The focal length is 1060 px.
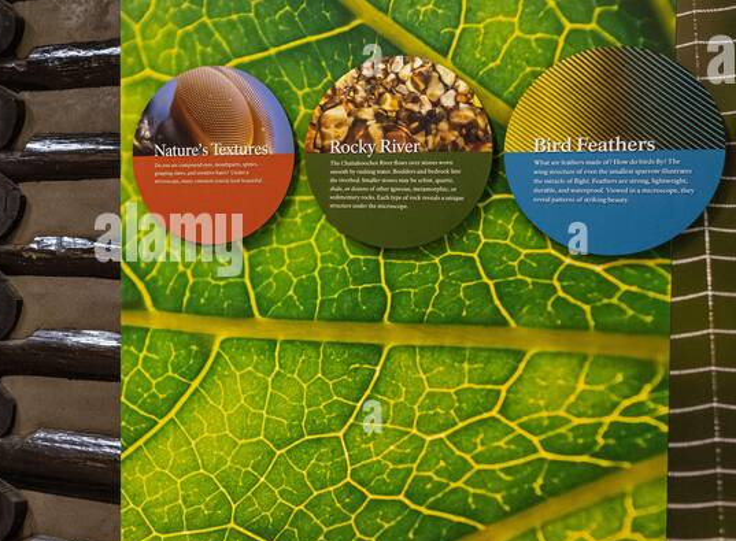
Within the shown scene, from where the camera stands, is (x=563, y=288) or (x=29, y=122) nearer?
(x=563, y=288)

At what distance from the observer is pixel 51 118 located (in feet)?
9.43

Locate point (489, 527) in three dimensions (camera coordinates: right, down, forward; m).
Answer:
(0.23, 0.51, 2.14)

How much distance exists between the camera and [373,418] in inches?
86.8

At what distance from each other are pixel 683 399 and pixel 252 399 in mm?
836

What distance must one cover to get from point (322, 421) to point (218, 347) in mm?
279

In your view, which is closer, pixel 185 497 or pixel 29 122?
pixel 185 497

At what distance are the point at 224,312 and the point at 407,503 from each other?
554 mm

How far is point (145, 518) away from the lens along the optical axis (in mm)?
2335

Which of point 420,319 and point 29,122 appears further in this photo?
point 29,122

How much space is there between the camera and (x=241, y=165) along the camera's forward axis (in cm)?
226

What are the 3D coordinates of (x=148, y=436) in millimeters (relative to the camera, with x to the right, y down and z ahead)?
(-493, 375, 2331)

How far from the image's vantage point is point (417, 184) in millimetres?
2168

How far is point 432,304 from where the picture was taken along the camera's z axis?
7.15 feet

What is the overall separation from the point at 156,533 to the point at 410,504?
0.58 m

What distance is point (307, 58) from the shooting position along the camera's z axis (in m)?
2.24

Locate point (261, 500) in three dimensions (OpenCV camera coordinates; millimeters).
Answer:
(-232, 498, 2263)

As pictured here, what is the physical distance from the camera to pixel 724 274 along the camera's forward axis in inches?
81.9

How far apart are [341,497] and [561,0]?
3.51ft

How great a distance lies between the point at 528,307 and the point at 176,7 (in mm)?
993

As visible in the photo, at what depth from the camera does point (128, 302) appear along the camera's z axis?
2.34m
